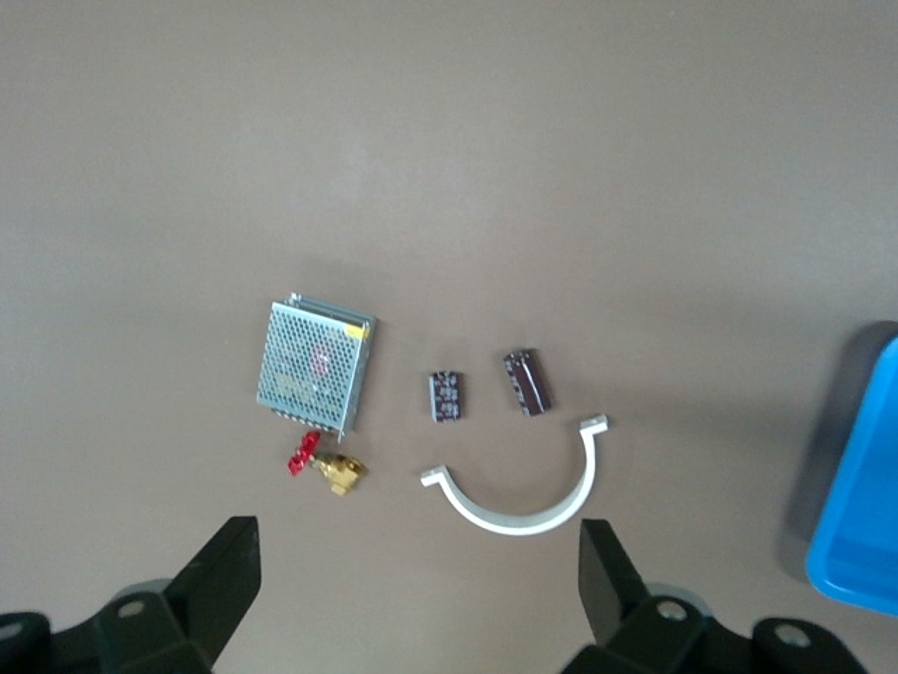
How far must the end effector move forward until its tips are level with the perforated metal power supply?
384 millimeters
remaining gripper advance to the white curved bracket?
386 millimeters
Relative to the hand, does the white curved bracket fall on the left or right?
right
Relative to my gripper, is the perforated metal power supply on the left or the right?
left
